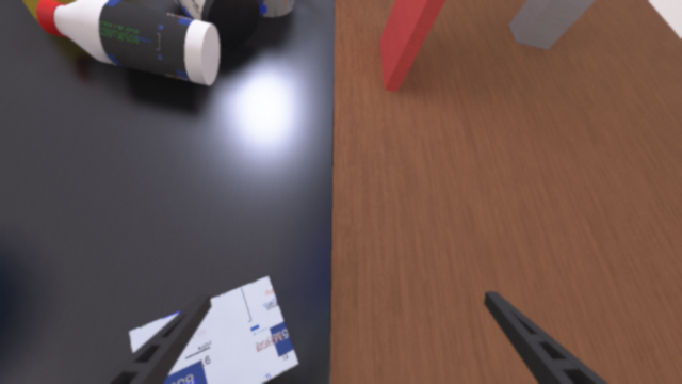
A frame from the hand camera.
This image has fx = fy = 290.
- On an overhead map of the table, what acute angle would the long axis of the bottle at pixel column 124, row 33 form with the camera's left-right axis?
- ~4°
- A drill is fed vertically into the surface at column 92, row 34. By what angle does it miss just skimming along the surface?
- ~29°
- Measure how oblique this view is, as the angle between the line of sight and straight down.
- ~30°
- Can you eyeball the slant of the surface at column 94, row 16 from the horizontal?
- ~30°
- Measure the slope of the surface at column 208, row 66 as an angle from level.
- ~90°
